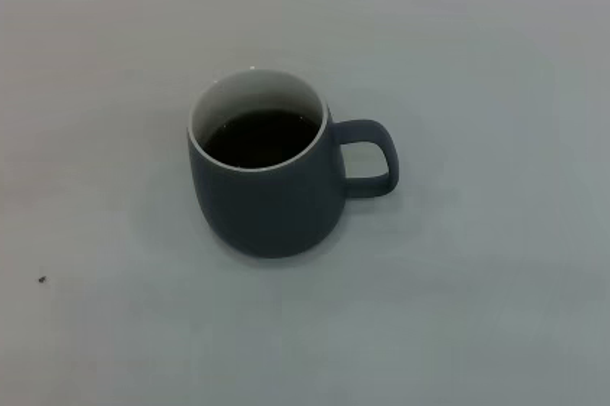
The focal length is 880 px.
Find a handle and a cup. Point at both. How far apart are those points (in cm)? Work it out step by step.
Handle: pixel (372, 161), depth ≈ 59.2 cm
Cup: pixel (265, 172), depth ≈ 48.1 cm
Difference across the image ≈ 6.5 cm
Depth difference = 59.2 - 48.1 = 11.1 cm
Distance = √(difference across the image² + depth difference²) = √(6.5² + 11.1²) = 12.9 cm
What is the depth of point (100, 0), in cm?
66.4
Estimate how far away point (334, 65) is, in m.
0.634
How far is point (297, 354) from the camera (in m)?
0.523
